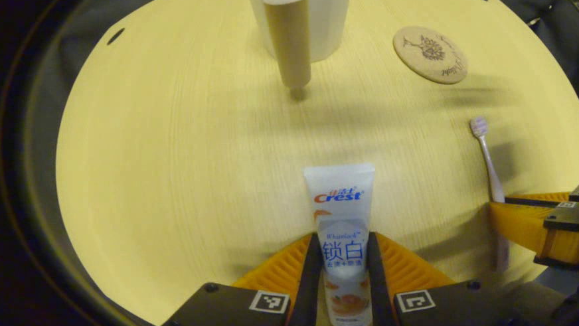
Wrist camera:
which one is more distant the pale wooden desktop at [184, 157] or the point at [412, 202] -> The pale wooden desktop at [184, 157]
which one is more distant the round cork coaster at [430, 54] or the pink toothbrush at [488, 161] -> The round cork coaster
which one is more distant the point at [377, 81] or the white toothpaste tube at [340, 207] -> The point at [377, 81]
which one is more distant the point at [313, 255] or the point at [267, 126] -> The point at [267, 126]
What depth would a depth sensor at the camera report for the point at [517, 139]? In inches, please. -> 5.3 inches
